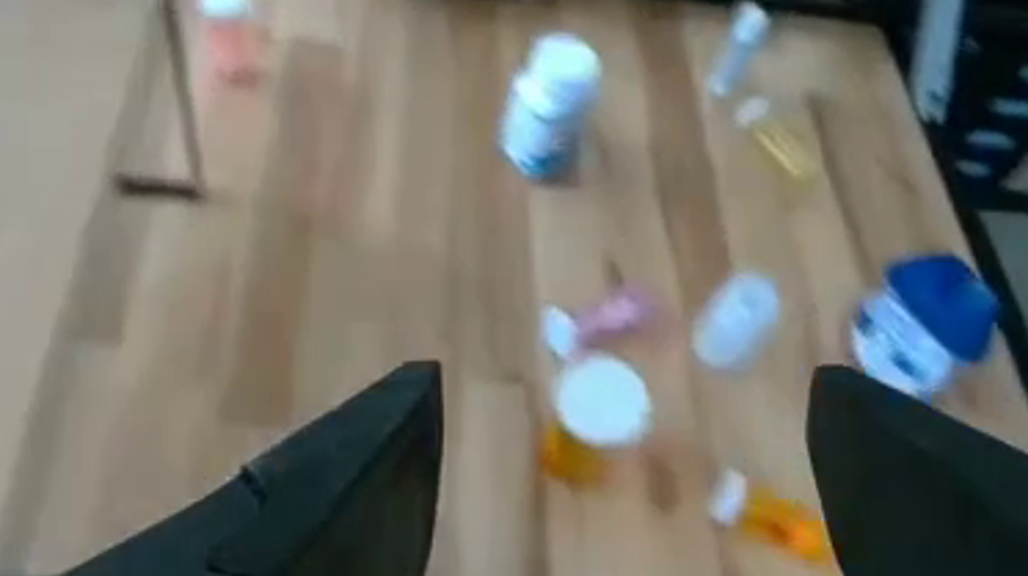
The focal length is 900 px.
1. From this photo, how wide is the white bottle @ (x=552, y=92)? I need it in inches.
2.0 inches
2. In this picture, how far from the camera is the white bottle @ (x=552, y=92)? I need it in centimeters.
54.0 centimeters
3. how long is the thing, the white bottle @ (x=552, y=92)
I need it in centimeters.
9.6 centimeters
